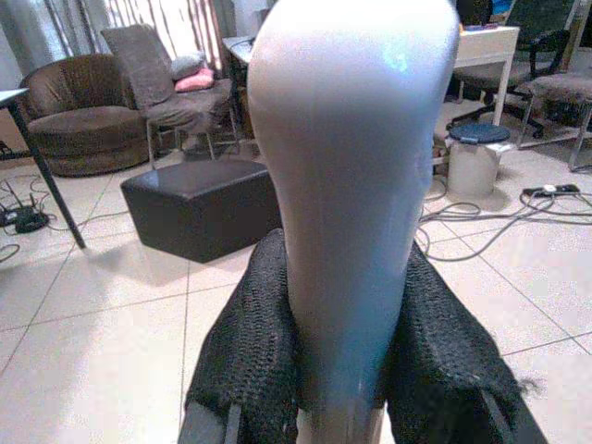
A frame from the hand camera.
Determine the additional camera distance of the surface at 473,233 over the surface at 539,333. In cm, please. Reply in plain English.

The offset in depth of the surface at 473,233 relative to the surface at 539,333 is 40 centimeters.

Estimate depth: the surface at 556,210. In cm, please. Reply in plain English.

The distance between the camera and the surface at 556,210 comes out to 149 centimeters.

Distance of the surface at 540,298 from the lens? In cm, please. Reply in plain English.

The distance from the camera to the surface at 540,298 is 111 centimeters.

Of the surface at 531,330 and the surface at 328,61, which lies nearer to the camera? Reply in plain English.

Between the surface at 531,330 and the surface at 328,61, the lens is nearest to the surface at 328,61.

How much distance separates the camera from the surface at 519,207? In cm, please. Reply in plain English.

Measured from the camera, the surface at 519,207 is 154 centimeters away.

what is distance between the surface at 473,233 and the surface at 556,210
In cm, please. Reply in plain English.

The surface at 473,233 and the surface at 556,210 are 40 centimeters apart.

